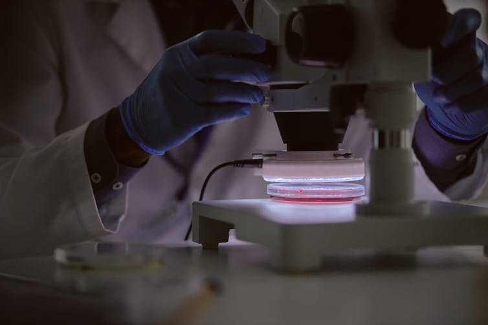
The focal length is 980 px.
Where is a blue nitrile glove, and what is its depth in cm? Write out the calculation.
Position in the image: (194, 88)
Endpoints: (128, 134), (264, 42)
Size in pixels = √((264 - 128)² + (134 - 42)²) = 164 px
Actual size ≈ 16.3 cm
Depth = focal length × actual size / size in pixels = 980 × 16.3 / 164 = 97.4 cm
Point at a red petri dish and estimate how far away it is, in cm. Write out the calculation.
Position in the image: (315, 193)
Endpoints: (267, 192), (363, 193)
Size in pixels = √((363 - 267)² + (193 - 192)²) = 96 px
Actual size ≈ 8.9 cm
Depth = focal length × actual size / size in pixels = 980 × 8.9 / 96 = 90.9 cm
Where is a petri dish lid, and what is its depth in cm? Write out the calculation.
Position in the image: (109, 254)
Endpoints: (54, 254), (162, 254)
Size in pixels = 162 - 54 = 108 px
Actual size ≈ 9.0 cm
Depth = focal length × actual size / size in pixels = 980 × 9.0 / 108 = 81.7 cm
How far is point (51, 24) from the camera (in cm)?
123.4
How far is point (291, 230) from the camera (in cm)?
78.5
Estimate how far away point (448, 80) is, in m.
0.893
